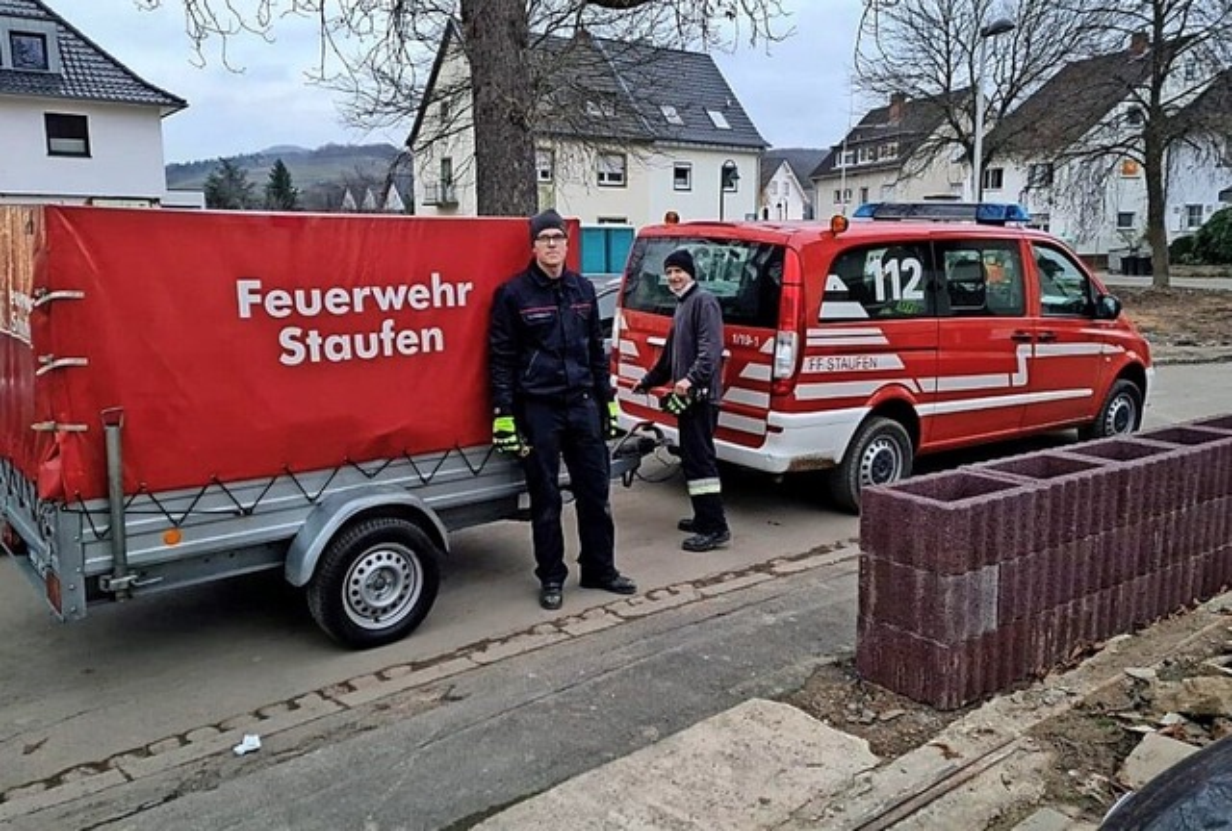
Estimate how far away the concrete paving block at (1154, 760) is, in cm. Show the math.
Edge pixels: (1121, 784), (1186, 741)
Physical size ≈ 27.2 cm
Apparent size = sqrt((1186 - 1121)^2 + (784 - 741)^2) = 78 px
Focal length ≈ 1020 px
Depth = focal length * physical size / apparent size = 1020 * 27.2 / 78 = 355.7 cm
